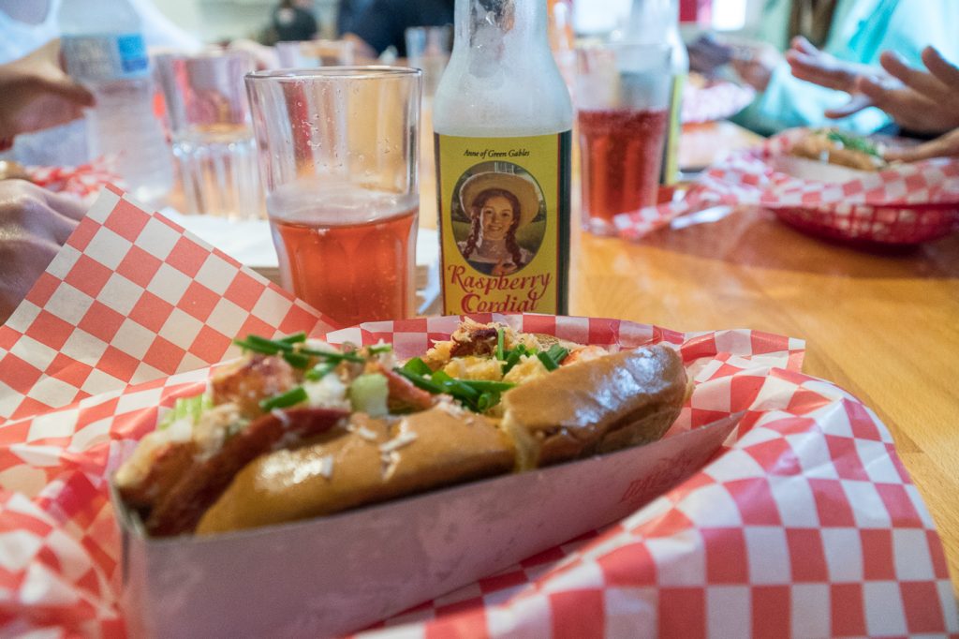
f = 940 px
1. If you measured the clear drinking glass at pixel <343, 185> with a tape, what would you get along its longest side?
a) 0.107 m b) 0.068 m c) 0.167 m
a)
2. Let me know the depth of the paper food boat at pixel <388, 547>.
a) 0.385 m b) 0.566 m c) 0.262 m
c)
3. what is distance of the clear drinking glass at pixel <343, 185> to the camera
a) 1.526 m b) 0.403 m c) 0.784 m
b)
